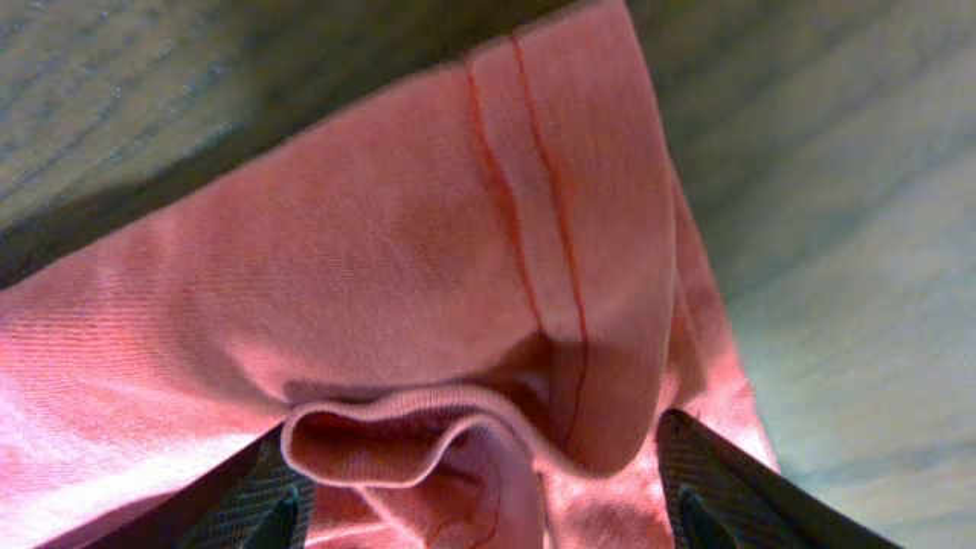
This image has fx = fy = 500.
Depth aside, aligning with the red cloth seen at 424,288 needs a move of 0.9 cm left and 3.6 cm up.
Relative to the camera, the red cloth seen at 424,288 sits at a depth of 8.0 cm.
